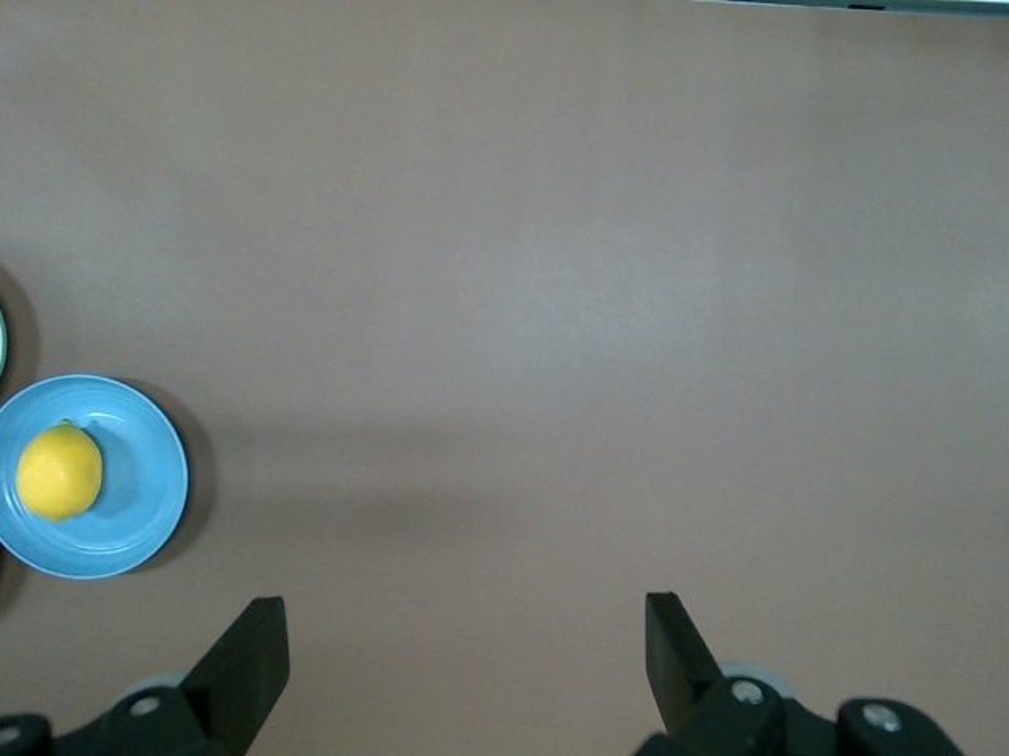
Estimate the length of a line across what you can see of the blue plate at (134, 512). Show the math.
Physical size: about 19.9 cm
Opposite edges: (93, 377), (93, 577)
Apparent size = 577 - 377 = 200 px
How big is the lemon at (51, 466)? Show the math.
Physical size: about 7.6 cm
Opposite edges: (29, 444), (91, 505)
Apparent size = sqrt((91 - 29)^2 + (505 - 444)^2) = 87 px
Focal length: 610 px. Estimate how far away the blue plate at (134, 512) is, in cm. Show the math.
Distance from the camera = focal length * physical size / apparent size = 610 * 19.9 / 200 = 60.7 cm
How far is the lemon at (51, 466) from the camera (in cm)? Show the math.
Distance from the camera = focal length * physical size / apparent size = 610 * 7.6 / 87 = 53.3 cm
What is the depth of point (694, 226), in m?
0.614
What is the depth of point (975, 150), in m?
0.616
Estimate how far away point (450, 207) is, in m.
0.608
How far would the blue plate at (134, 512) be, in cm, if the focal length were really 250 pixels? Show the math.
Distance from the camera = focal length * physical size / apparent size = 250 * 19.9 / 200 = 24.9 cm
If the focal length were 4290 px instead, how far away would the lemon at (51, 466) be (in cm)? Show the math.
Distance from the camera = focal length * physical size / apparent size = 4290 * 7.6 / 87 = 374.8 cm
